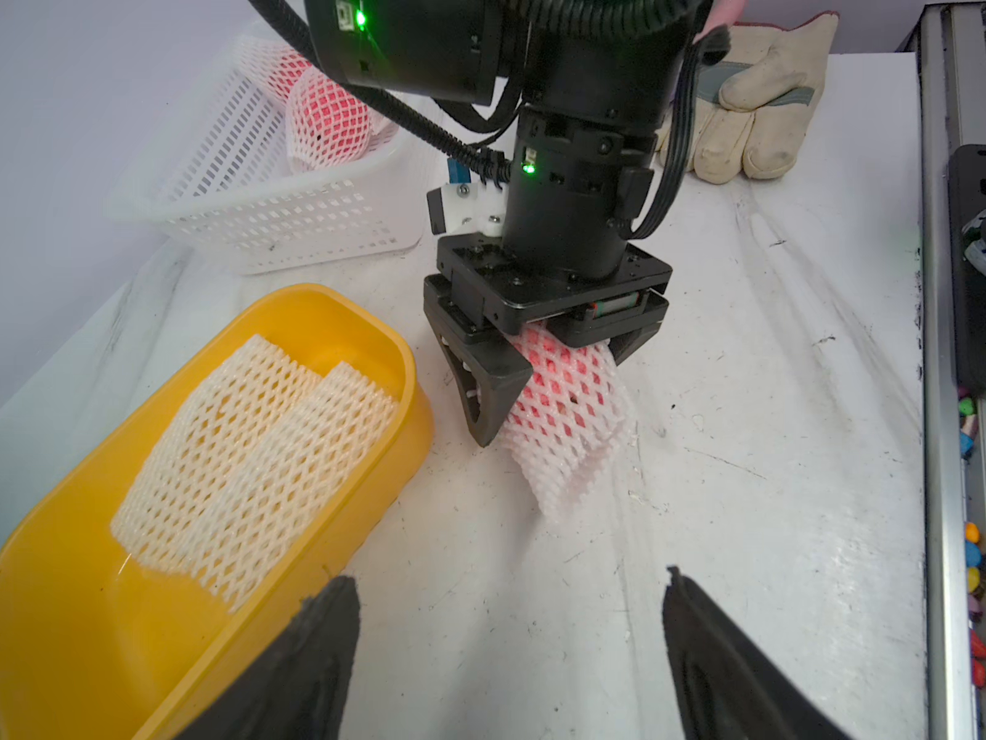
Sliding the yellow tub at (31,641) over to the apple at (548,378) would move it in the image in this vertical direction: up.
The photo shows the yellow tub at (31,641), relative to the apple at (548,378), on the left.
